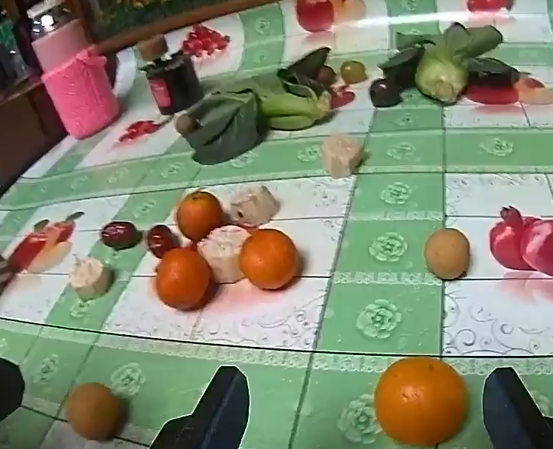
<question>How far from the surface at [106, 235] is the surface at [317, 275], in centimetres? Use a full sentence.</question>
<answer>The distance separating the surface at [317, 275] and the surface at [106, 235] is roughly 16.0 centimetres.</answer>
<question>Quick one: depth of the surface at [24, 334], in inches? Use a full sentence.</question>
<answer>From the lens, the surface at [24, 334] is about 11.0 inches away.</answer>
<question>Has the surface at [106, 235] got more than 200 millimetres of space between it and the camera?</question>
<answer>Yes.</answer>
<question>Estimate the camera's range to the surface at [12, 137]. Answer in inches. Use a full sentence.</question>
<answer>In camera coordinates, the surface at [12, 137] has a depth of 57.6 inches.</answer>
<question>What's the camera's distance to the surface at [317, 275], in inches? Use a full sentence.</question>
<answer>The depth of the surface at [317, 275] is 9.5 inches.</answer>
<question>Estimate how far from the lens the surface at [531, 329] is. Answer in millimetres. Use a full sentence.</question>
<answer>The surface at [531, 329] lies at roughly 176 millimetres from the camera.</answer>
